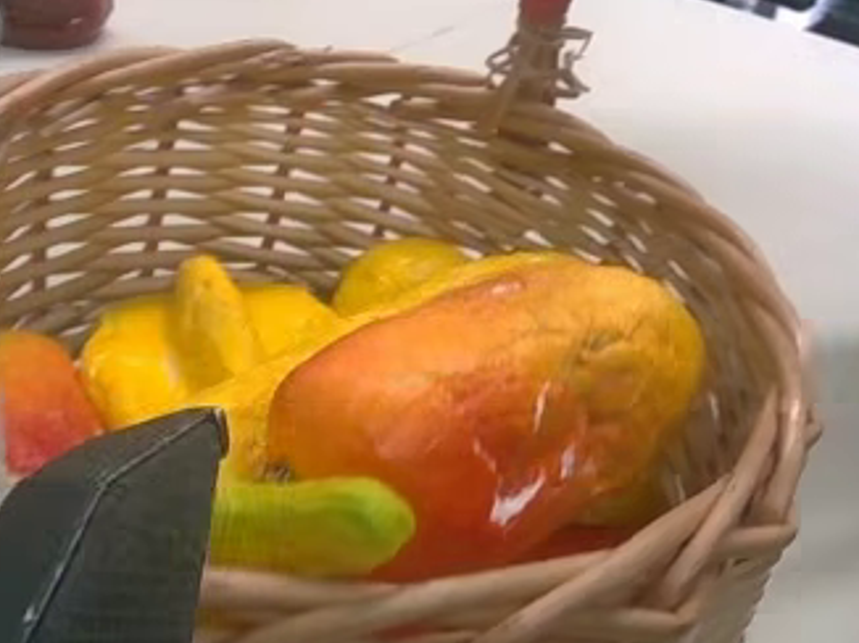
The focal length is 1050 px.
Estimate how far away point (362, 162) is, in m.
0.301
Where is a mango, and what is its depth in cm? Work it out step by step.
Position in the image: (512, 401)
Opposite edges: (427, 303), (564, 525)
Size in the image = √((564 - 427)² + (525 - 303)²) = 261 px
True size ≈ 5.1 cm
Distance from the camera = focal length · true size / size in the image = 1050 · 5.1 / 261 = 20.5 cm
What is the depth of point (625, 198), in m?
0.274
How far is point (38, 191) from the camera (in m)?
0.259
